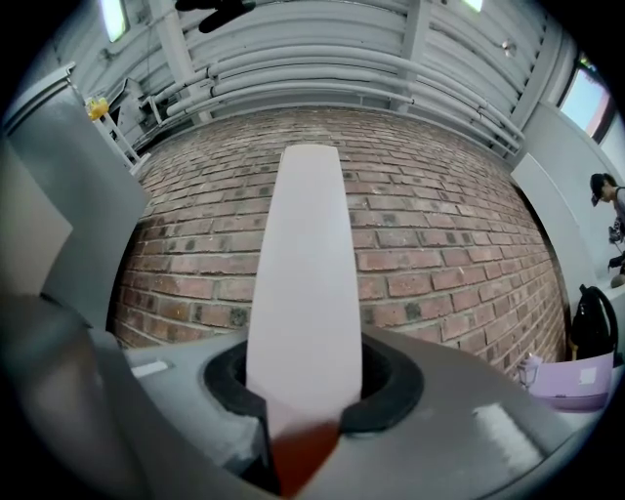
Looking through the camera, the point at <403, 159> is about 520 millimeters away.
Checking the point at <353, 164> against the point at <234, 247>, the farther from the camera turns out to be the point at <353, 164>.
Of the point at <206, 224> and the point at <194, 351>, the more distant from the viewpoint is the point at <206, 224>.
